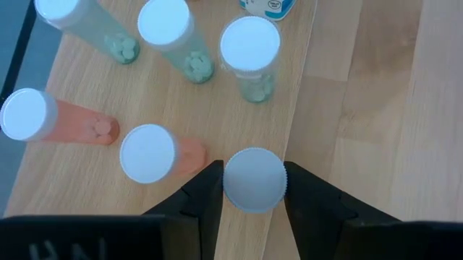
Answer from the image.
Moving the smooth white cap at (148, 147) away from the photo's centre by pushing: which side is the pusher on, right or left? Format: JSON
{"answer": "right"}
Picture a shutter sliding down over the image from the top. Which gets covered first: the smooth white cap at (148, 147) or the bottle at (168, 28)? Format: JSON
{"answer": "the bottle"}
